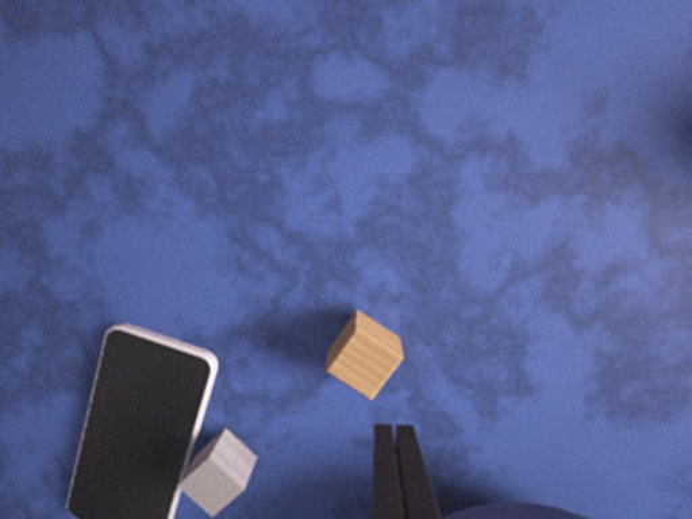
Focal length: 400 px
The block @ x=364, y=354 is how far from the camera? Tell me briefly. It's 22.0 centimeters away.
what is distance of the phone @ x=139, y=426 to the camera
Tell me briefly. The phone @ x=139, y=426 sits about 26.2 centimeters away.
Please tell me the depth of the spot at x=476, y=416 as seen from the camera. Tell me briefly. Somewhere near 25.8 centimeters.
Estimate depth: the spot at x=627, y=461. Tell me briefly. I'd estimate 25.8 centimeters.
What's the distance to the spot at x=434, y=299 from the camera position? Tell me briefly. About 24.4 centimeters from the camera.
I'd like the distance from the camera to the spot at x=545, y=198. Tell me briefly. Roughly 22.9 centimeters from the viewpoint.
